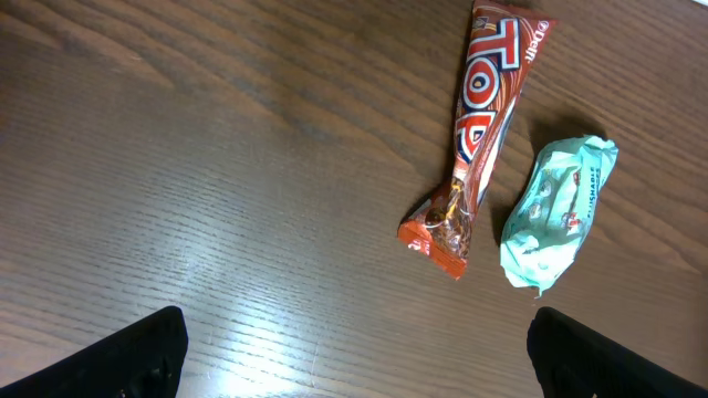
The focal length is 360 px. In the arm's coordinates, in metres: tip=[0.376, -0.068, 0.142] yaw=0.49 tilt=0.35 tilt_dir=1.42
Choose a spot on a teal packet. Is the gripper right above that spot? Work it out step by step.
Teal packet: pixel (547, 228)
Spot straight below the gripper: (306, 210)
Offset right in the picture ≈ 0.159 m
Offset up in the picture ≈ -0.010 m
Picture right, in the arm's axes = (cos(yaw), sin(yaw)) = (cos(0.49), sin(0.49)) = (0.882, 0.471)
Picture up, in the arm's axes = (-sin(yaw), cos(yaw)) = (-0.471, 0.882)
Move = offset right × picture right + offset up × picture up = 0.159 × (0.882, 0.471) + (-0.010) × (-0.471, 0.882) = (0.145, 0.066) m
Goal = tip + move = (0.376, -0.068) + (0.145, 0.066) = (0.521, -0.002) m
Distance to move = √(0.145² + 0.066²) = 0.159 m
Lined up (within 0.02 m)? 0.159 ≥ 0.02, so no
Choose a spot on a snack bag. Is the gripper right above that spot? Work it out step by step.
Snack bag: pixel (510, 29)
Spot straight below the gripper: (306, 210)
Offset right in the picture ≈ 0.120 m
Offset up in the picture ≈ 0.114 m
Picture right, in the arm's axes = (cos(yaw), sin(yaw)) = (cos(0.49), sin(0.49)) = (0.882, 0.471)
Picture up, in the arm's axes = (-sin(yaw), cos(yaw)) = (-0.471, 0.882)
Move = offset right × picture right + offset up × picture up = 0.120 × (0.882, 0.471) + 0.114 × (-0.471, 0.882) = (0.052, 0.157) m
Goal = tip + move = (0.376, -0.068) + (0.052, 0.157) = (0.428, 0.089) m
Distance to move = √(0.052² + 0.157²) = 0.165 m
Lined up (within 0.02 m)? 0.165 ≥ 0.02, so no
